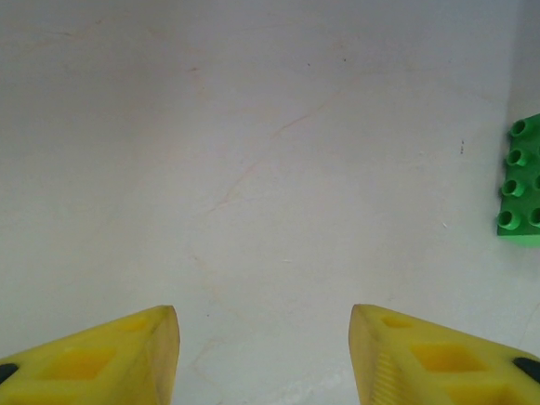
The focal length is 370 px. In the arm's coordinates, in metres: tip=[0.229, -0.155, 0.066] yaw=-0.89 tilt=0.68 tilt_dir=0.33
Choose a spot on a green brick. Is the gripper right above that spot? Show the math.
Green brick: pixel (529, 189)
Going straight down, the gripper lands at: (228, 301)
Gap right in the picture ≈ 0.138 m
Gap up in the picture ≈ 0.045 m
Picture right, in the arm's axes = (cos(yaw), sin(yaw)) = (cos(-0.89), sin(-0.89)) = (0.629, -0.777)
Picture up, in the arm's axes = (-sin(yaw), cos(yaw)) = (0.777, 0.629)
Move = gap right · picture right + gap up · picture up = 0.138 · (0.629, -0.777) + 0.045 · (0.777, 0.629) = (0.122, -0.079) m
Target = tip + move = (0.229, -0.155) + (0.122, -0.079) = (0.351, -0.234) m
Length of the move = √(0.122² + (-0.079)²) = 0.145 m
Lined up (within 0.02 m)? 0.145 ≥ 0.02, so no
